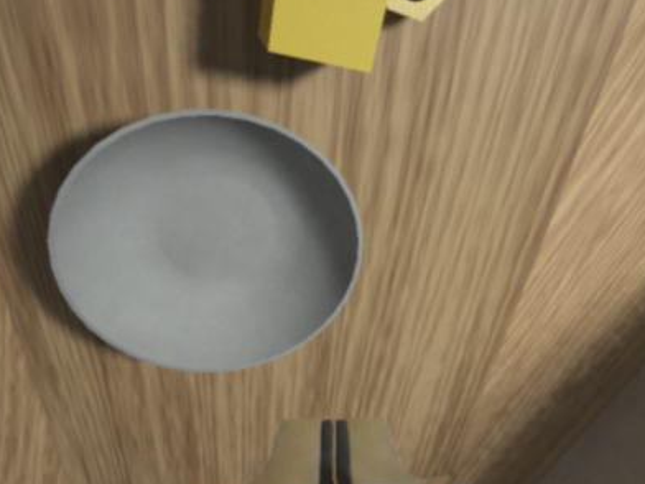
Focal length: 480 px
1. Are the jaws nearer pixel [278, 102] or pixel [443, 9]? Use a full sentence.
Of pixel [278, 102] and pixel [443, 9], the one closer to the gripper's fingertips is pixel [278, 102].
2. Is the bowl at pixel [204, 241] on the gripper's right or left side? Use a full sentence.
The bowl at pixel [204, 241] is positioned to the gripper's left.
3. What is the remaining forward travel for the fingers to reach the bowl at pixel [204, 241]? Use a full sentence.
For the fingertips to be even with the bowl at pixel [204, 241], the arm must advance 23.6 cm.
